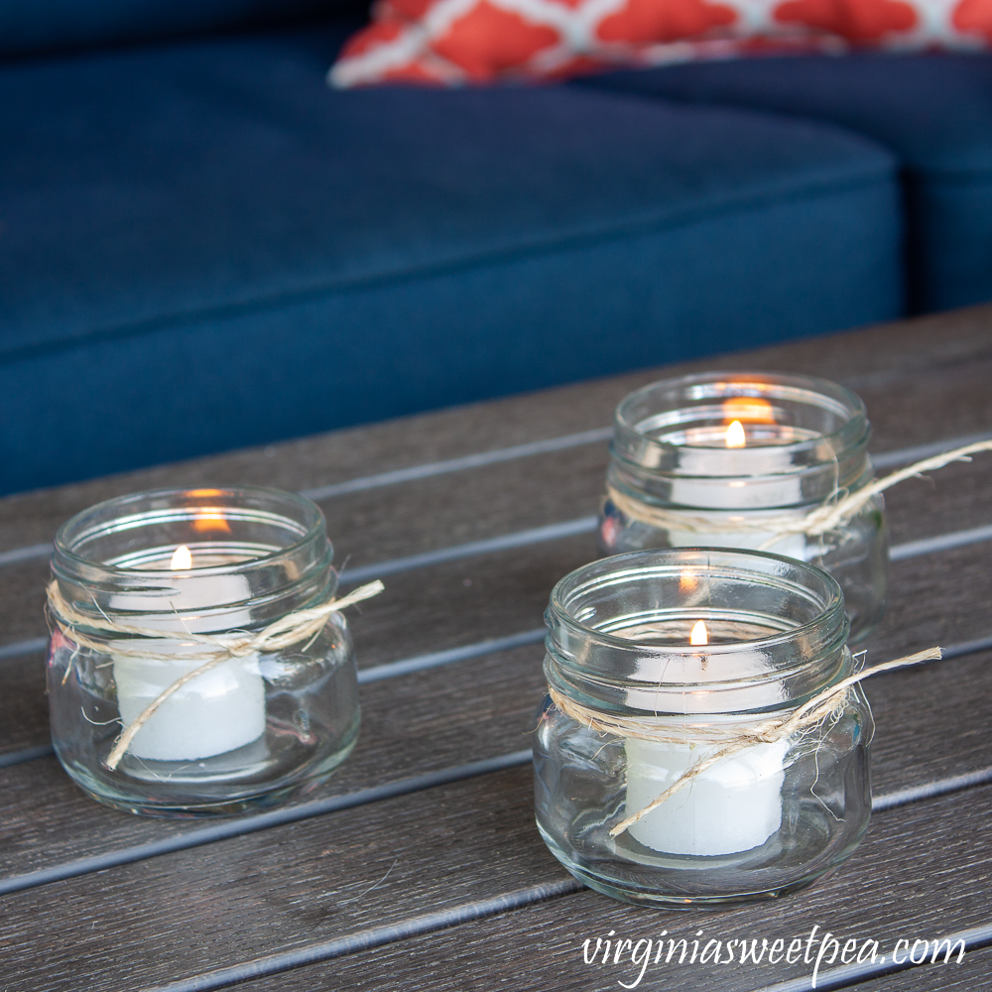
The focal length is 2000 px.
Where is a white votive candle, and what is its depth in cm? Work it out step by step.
Position in the image: (713, 791)
Edge pixels: (701, 854), (703, 622)
Size in pixels = √((703 - 701)² + (854 - 622)²) = 232 px
Physical size ≈ 5.3 cm
Depth = focal length × physical size / size in pixels = 2000 × 5.3 / 232 = 45.7 cm
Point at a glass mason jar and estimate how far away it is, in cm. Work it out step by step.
Position in the image: (691, 718)
Edge pixels: (680, 549), (718, 903)
Size in pixels = √((718 - 680)² + (903 - 549)²) = 356 px
Physical size ≈ 8.2 cm
Depth = focal length × physical size / size in pixels = 2000 × 8.2 / 356 = 46.1 cm
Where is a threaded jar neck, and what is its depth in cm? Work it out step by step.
Position in the image: (661, 619)
Edge pixels: (548, 637), (848, 628)
Size in pixels = √((848 - 548)² + (637 - 628)²) = 300 px
Physical size ≈ 7.0 cm
Depth = focal length × physical size / size in pixels = 2000 × 7.0 / 300 = 46.7 cm
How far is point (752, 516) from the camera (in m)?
0.54
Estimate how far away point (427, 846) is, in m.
0.49
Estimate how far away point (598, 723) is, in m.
0.46
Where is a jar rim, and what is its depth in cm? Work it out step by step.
Position in the image: (674, 562)
Edge pixels: (546, 616), (843, 610)
Size in pixels = √((843 - 546)² + (616 - 610)²) = 297 px
Physical size ≈ 6.9 cm
Depth = focal length × physical size / size in pixels = 2000 × 6.9 / 297 = 46.5 cm
